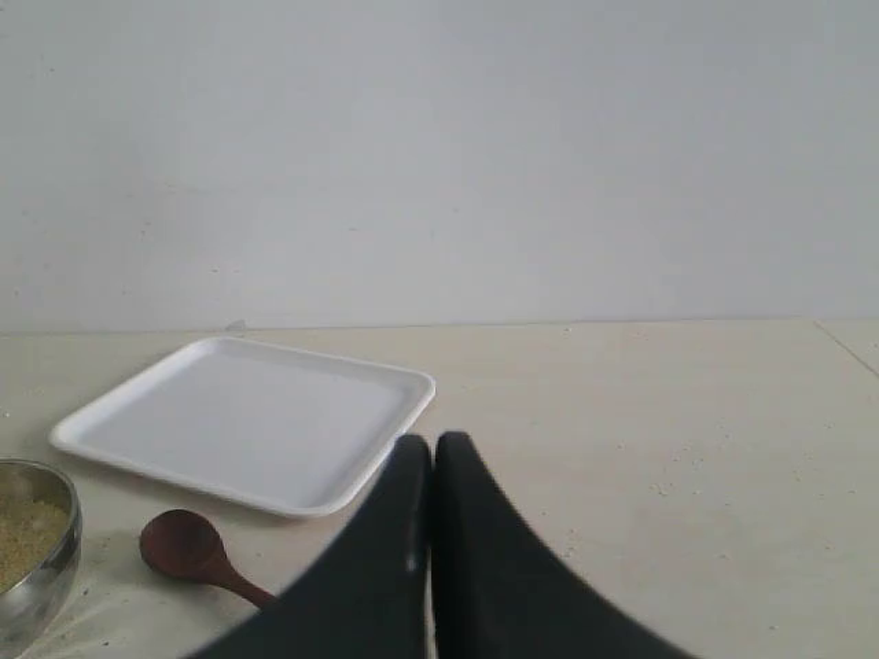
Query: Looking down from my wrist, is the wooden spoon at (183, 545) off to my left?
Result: yes
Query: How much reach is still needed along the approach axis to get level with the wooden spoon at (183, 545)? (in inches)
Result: 9.0
